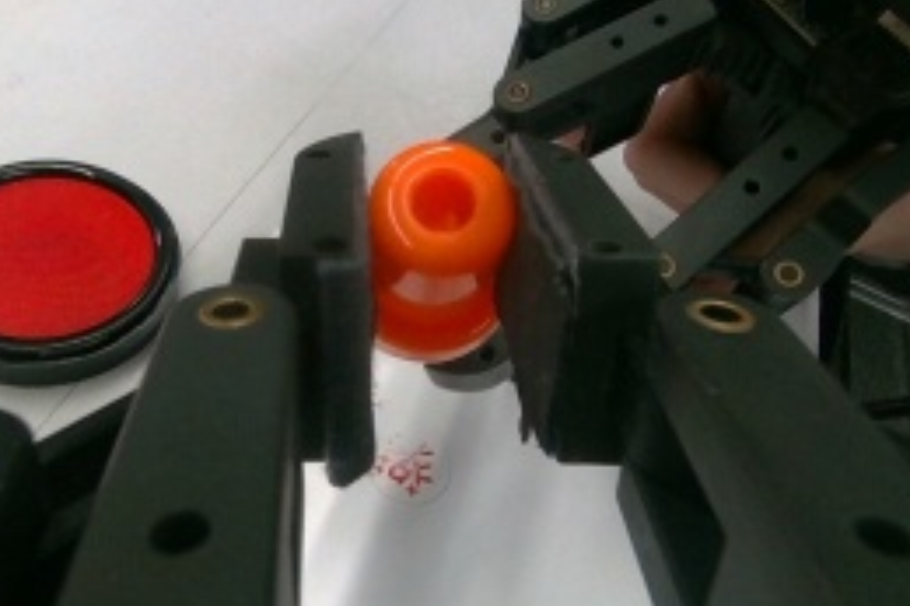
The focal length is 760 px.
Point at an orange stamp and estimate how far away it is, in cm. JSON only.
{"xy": [439, 246], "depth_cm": 10.0}
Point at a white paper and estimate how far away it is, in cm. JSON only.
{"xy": [481, 590], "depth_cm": 18.4}
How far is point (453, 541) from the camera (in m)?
0.190
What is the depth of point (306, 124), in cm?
27.6
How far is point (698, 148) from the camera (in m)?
0.206
